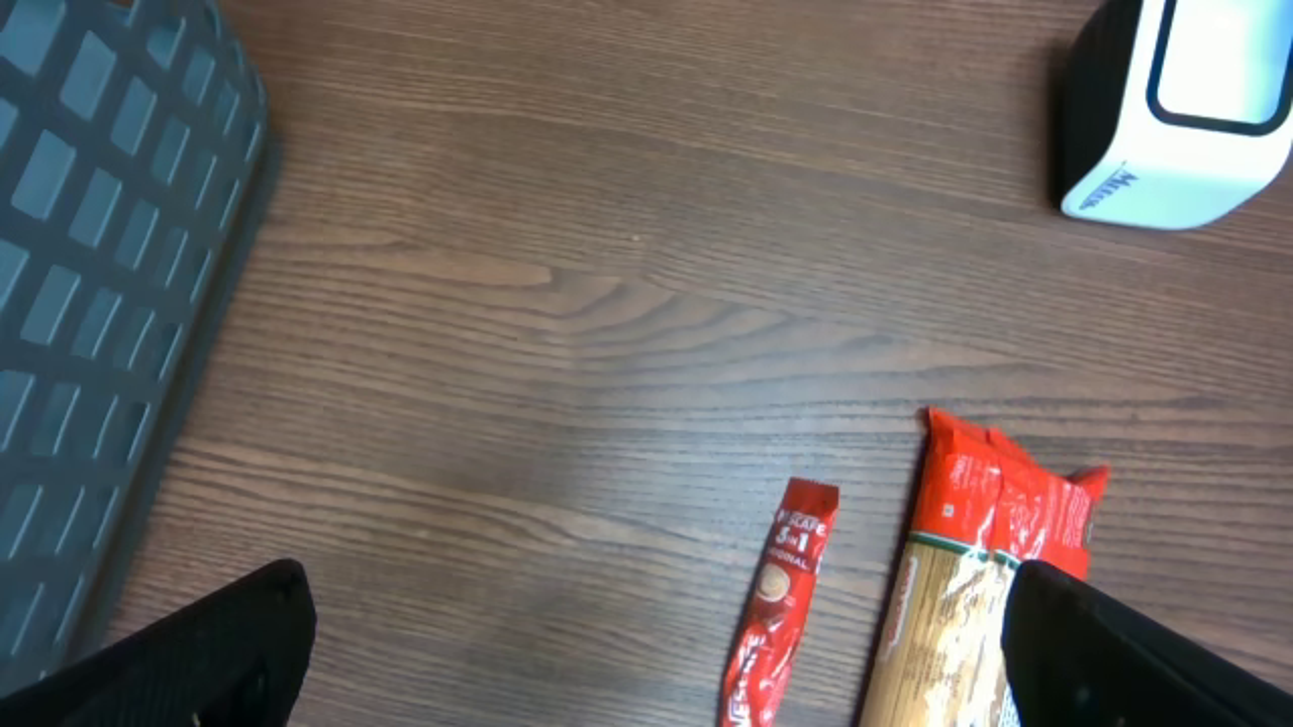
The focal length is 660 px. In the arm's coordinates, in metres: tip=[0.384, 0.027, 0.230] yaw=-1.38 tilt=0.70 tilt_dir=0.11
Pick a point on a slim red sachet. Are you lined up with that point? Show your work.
Slim red sachet: pixel (756, 679)
Going straight down, the gripper lands at: (615, 550)
Gap right in the picture ≈ 0.067 m
Gap up in the picture ≈ -0.058 m
Picture right, in the arm's axes = (cos(yaw), sin(yaw)) = (cos(-1.38), sin(-1.38)) = (0.190, -0.982)
Picture up, in the arm's axes = (-sin(yaw), cos(yaw)) = (0.982, 0.190)
Move = gap right × picture right + gap up × picture up = 0.067 × (0.190, -0.982) + (-0.058) × (0.982, 0.190) = (-0.044, -0.077) m
New position = tip + move = (0.384, 0.027) + (-0.044, -0.077) = (0.340, -0.050) m
Distance to move = √((-0.044)² + (-0.077)²) = 0.089 m
Lined up (within 0.02 m)? 0.089 ≥ 0.02, so no
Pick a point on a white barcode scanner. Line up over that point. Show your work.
White barcode scanner: pixel (1178, 89)
Going straight down, the gripper lands at: (615, 550)
Gap right in the picture ≈ 0.270 m
Gap up in the picture ≈ 0.223 m
Picture right, in the arm's axes = (cos(yaw), sin(yaw)) = (cos(-1.38), sin(-1.38)) = (0.190, -0.982)
Picture up, in the arm's axes = (-sin(yaw), cos(yaw)) = (0.982, 0.190)
Move = gap right × picture right + gap up × picture up = 0.270 × (0.190, -0.982) + 0.223 × (0.982, 0.190) = (0.270, -0.223) m
New position = tip + move = (0.384, 0.027) + (0.270, -0.223) = (0.654, -0.196) m
Distance to move = √(0.270² + (-0.223)²) = 0.350 m
Lined up before the move (within 0.02 m)? 0.350 ≥ 0.02, so no
